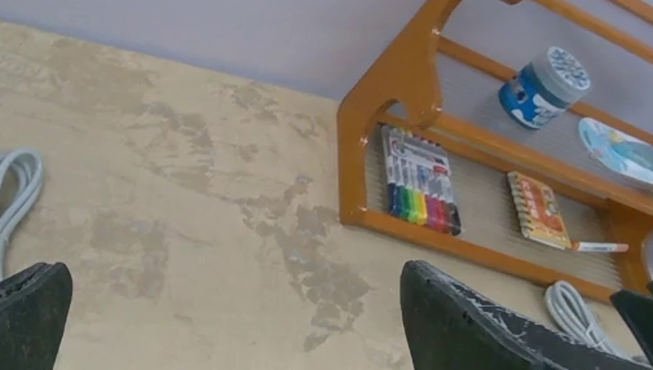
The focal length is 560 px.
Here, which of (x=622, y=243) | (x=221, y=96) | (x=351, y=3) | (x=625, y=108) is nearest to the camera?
(x=351, y=3)

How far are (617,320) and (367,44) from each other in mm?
519

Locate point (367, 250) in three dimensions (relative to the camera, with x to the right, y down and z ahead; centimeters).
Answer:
(4.5, 7.4, 64.3)

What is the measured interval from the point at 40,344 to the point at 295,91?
622mm

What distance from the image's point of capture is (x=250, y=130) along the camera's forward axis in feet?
2.118

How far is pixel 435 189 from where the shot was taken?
0.707 m

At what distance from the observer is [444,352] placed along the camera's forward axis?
11.8 centimetres

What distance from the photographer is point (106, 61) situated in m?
0.589

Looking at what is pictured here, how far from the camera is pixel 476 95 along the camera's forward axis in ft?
2.098

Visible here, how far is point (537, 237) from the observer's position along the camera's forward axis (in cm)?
77.5

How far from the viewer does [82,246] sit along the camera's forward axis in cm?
46.9

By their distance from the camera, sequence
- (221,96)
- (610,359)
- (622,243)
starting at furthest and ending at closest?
1. (622,243)
2. (221,96)
3. (610,359)

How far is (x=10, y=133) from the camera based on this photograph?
48.7cm

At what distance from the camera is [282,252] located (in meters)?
0.579

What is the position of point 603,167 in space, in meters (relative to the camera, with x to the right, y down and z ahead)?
(0.322, -0.021, 0.693)

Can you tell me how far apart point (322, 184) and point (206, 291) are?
209 mm

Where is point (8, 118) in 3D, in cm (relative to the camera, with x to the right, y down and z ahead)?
(-30.1, -6.3, 49.3)

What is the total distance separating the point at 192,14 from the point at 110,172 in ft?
0.648

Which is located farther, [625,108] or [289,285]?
[625,108]

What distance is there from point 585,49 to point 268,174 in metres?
0.407

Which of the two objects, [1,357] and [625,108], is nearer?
[1,357]

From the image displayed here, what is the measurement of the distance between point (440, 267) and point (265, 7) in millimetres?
366

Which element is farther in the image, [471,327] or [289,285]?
[289,285]
